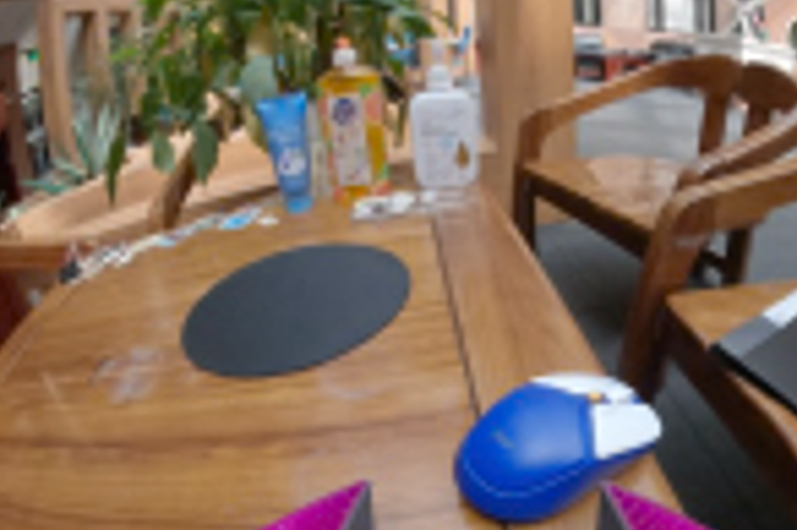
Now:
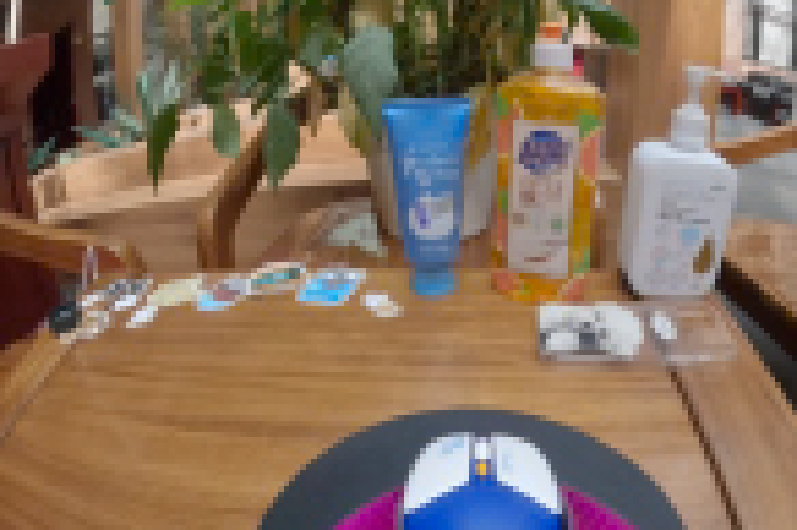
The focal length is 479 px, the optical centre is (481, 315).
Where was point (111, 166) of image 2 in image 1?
[59, 210]
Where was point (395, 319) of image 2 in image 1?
[275, 226]
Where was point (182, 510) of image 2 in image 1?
[154, 313]
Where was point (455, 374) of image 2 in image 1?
[302, 238]
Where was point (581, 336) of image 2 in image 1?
[374, 208]
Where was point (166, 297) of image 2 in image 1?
[138, 248]
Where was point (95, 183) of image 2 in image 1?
[46, 226]
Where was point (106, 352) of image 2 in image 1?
[102, 278]
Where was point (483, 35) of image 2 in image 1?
hidden
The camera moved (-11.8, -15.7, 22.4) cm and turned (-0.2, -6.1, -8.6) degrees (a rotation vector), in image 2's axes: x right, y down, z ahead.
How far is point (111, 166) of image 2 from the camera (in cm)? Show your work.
Match in image 1: (59, 210)
Lens distortion: too large to triangulate
Depth ~ 173.2 cm
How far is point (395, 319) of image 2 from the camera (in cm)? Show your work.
Match in image 1: (275, 226)
Lens distortion: too large to triangulate
Depth ~ 37.2 cm
